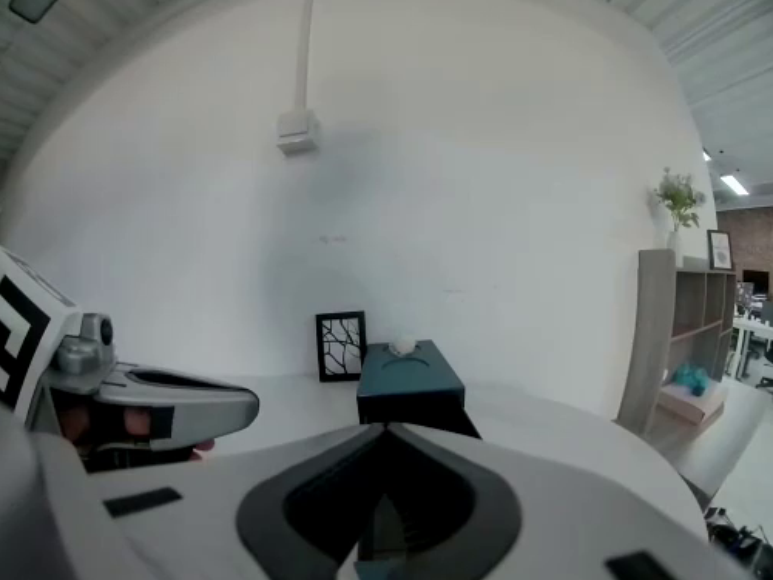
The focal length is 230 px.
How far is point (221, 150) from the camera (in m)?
0.464
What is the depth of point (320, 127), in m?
0.465
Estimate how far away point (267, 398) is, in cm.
42.6
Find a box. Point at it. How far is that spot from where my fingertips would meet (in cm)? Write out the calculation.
Where the fingertips would meet: pixel (369, 416), depth ~ 10.7 cm
Box: pixel (409, 378), depth ~ 34.3 cm
Ahead = object depth - fingertip depth = 34.3 - 10.7 = 23.6 cm
Right of the fingertips ~ 4.6 cm
Down from the fingertips ~ 5.6 cm
Total distance = sqrt(ahead**2 + right**2 + down**2) = sqrt(23.6**2 + 4.6**2 + 5.6**2) = 24.7 cm
